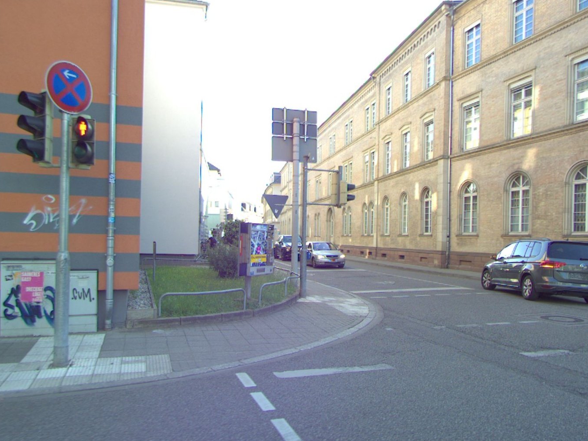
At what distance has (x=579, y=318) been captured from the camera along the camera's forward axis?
869 centimetres

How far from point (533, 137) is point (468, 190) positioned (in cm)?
430

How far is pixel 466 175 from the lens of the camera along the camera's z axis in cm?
2322

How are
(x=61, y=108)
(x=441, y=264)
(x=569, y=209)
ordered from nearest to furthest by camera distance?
(x=61, y=108) → (x=569, y=209) → (x=441, y=264)

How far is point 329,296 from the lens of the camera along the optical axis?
11145 millimetres

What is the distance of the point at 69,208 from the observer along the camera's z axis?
6337 millimetres

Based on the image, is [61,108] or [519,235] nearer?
[61,108]

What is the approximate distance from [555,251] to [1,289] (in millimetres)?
11852

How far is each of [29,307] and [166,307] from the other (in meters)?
2.22

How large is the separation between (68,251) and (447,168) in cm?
2194

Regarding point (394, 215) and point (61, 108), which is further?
point (394, 215)

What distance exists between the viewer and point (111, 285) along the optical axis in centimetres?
651

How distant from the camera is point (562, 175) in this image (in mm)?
18356

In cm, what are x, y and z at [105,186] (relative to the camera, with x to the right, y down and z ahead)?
(-292, -51, 644)

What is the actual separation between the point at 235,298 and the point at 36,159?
473 cm

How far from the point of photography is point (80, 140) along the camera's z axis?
4.99 m

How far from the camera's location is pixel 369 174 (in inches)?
1428

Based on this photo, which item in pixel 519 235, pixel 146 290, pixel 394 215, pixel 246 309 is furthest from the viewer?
pixel 394 215

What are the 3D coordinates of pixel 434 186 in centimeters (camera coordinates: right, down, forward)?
(791, -184, 2523)

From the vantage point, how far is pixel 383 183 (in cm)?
3202

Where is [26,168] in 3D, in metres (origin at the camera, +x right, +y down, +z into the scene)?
(-3.99, -0.75, 6.15)

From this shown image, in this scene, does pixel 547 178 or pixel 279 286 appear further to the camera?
pixel 547 178

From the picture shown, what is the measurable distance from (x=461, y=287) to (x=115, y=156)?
11140mm
